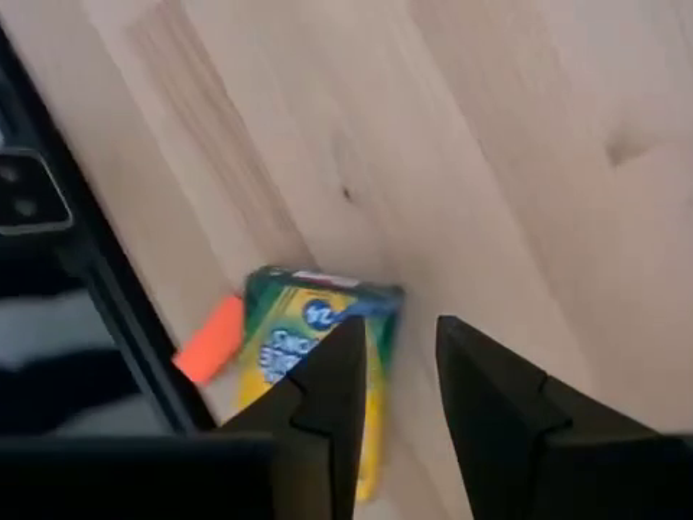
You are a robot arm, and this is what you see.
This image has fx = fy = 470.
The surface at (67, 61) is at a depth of 25.0 cm.
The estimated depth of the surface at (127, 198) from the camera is 25.4 cm.
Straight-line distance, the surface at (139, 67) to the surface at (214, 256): 10.3 cm.
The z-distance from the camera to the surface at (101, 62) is 24.6 cm.
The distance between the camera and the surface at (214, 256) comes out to 24.8 cm.
